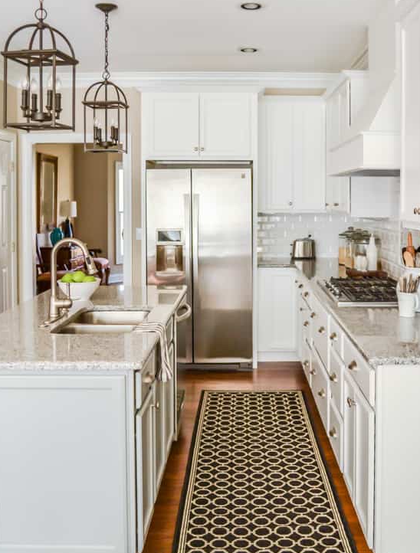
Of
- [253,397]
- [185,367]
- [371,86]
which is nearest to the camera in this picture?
[371,86]

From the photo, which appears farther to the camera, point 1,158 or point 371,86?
point 1,158

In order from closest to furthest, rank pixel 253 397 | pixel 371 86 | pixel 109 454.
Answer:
pixel 109 454
pixel 371 86
pixel 253 397

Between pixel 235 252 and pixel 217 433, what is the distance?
193 centimetres

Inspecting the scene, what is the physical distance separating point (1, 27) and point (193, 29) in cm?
131

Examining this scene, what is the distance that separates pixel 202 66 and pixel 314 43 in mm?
1118

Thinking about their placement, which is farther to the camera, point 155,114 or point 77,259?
point 77,259

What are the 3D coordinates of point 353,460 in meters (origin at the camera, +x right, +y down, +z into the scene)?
(0.61, 0.78, 2.77)

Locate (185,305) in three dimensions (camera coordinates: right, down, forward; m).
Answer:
(-0.15, 0.18, 4.05)

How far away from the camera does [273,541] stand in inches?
107

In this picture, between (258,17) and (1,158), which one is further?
(1,158)

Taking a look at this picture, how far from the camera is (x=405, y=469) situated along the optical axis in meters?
2.37

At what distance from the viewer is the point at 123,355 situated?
7.67 feet

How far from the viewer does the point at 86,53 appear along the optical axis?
508 cm

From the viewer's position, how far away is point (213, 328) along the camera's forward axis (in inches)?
221

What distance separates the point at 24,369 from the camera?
2281 mm

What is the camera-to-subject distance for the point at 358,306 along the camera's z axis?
11.3ft

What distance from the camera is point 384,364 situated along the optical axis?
2325 mm

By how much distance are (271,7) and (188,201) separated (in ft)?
6.43

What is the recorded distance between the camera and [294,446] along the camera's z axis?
3.80m

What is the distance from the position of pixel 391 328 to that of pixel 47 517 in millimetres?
1612

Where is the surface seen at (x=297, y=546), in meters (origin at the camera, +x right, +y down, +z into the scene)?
(0.36, 1.11, 2.69)

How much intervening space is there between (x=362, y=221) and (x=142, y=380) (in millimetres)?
3887
